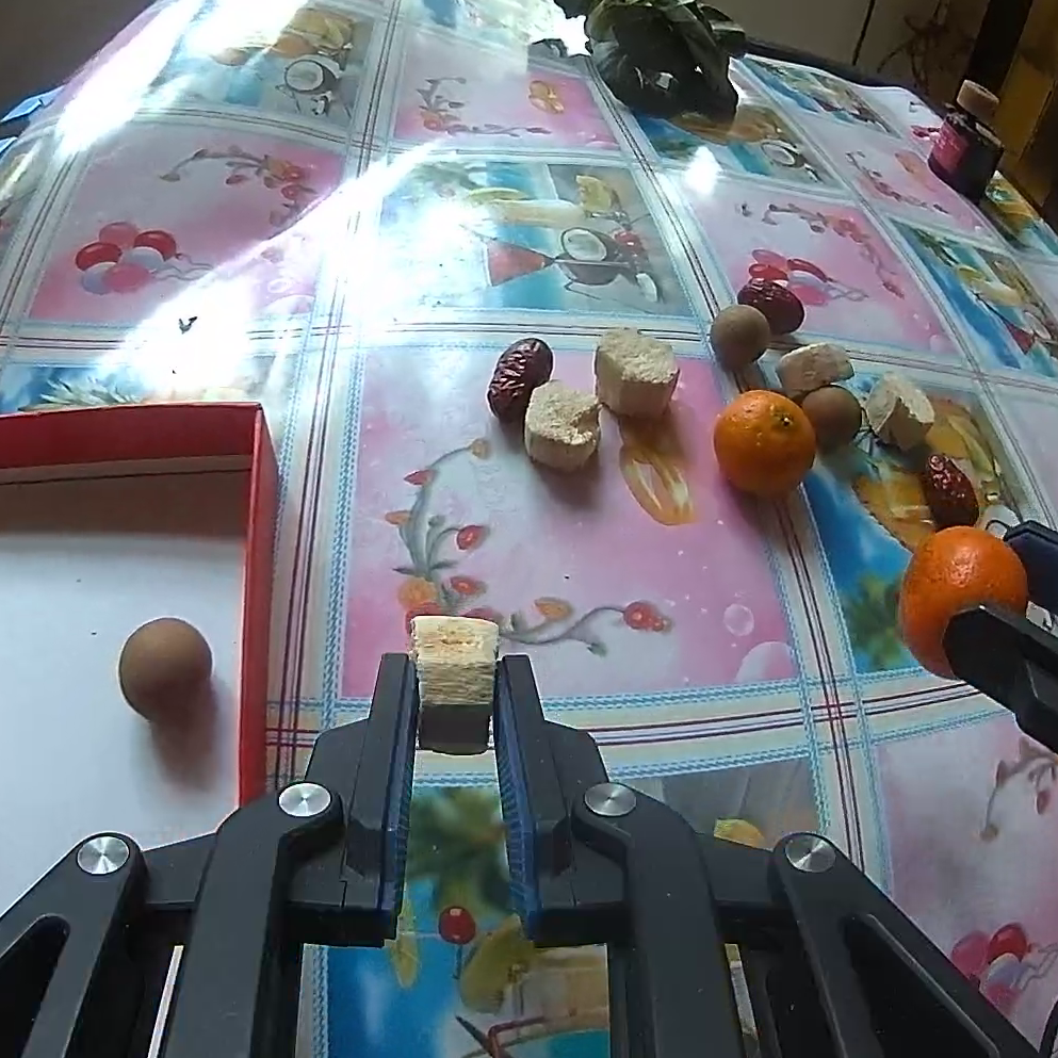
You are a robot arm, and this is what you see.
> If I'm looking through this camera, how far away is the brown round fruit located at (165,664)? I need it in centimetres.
That's 14.2 cm.
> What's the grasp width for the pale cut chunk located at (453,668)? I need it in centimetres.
Something like 1.3 cm.
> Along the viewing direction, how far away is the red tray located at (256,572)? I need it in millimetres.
Approximately 157 mm.
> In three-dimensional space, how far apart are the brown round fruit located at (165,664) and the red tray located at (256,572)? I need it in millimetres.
Best guess: 32 mm.
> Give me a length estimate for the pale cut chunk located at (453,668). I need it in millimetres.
I make the pale cut chunk located at (453,668) about 26 mm.
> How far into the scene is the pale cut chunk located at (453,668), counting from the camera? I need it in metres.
0.112 m, roughly.
